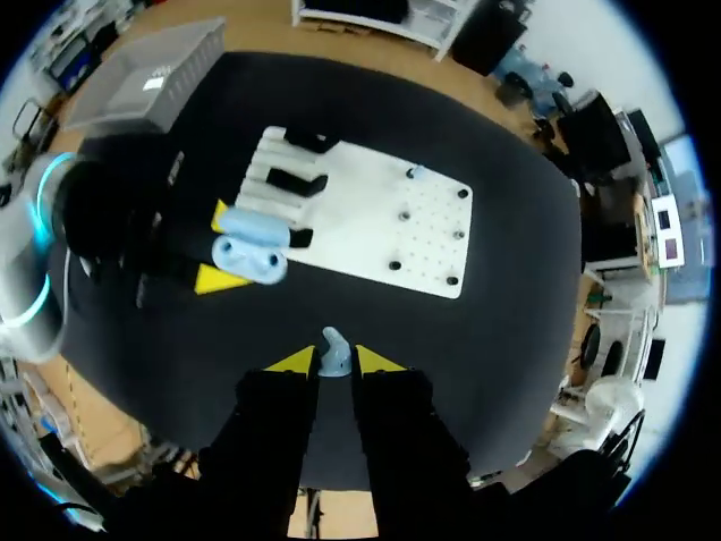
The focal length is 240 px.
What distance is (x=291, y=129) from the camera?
242mm

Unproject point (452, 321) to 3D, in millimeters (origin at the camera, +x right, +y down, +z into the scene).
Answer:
(122, 67, 295)

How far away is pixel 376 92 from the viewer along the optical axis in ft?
0.969

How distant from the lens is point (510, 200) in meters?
0.326

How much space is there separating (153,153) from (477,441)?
70.2 centimetres

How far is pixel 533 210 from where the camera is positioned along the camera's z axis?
33.7 cm

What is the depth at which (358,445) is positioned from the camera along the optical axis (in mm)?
267

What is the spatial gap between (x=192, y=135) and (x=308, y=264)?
26.2cm

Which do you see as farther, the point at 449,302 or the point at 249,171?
the point at 449,302

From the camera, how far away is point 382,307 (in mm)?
279

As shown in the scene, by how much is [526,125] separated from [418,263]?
2011mm

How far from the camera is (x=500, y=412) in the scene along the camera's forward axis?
12.12 inches

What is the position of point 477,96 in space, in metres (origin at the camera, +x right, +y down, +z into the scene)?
(0.878, -1.235, 1.244)

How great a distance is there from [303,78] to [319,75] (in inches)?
1.03

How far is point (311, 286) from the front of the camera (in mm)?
265

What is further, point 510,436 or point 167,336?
point 510,436

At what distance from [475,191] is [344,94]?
0.241m

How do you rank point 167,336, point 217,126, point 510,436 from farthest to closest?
point 510,436 → point 217,126 → point 167,336

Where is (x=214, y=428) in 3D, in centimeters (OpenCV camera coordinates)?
(-19.3, 21.9, 23.0)

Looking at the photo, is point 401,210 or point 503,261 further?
point 503,261

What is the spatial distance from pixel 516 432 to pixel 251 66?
826mm

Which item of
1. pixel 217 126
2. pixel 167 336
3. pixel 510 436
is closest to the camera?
pixel 167 336

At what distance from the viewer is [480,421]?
11.82 inches
